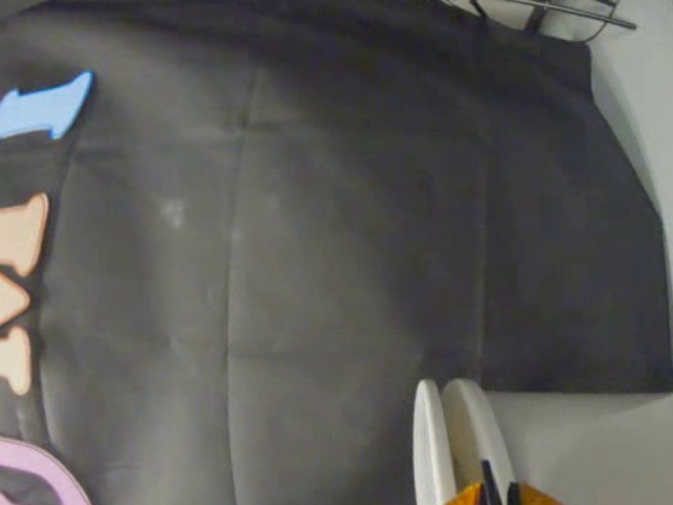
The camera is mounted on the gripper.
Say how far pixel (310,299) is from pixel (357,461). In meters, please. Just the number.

0.22

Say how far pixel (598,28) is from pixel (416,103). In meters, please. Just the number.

0.37

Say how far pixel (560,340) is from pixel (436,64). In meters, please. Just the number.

0.44

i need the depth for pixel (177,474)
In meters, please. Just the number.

0.51

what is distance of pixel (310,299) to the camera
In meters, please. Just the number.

0.51

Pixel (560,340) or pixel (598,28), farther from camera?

pixel (598,28)

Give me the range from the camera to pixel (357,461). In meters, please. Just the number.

0.47

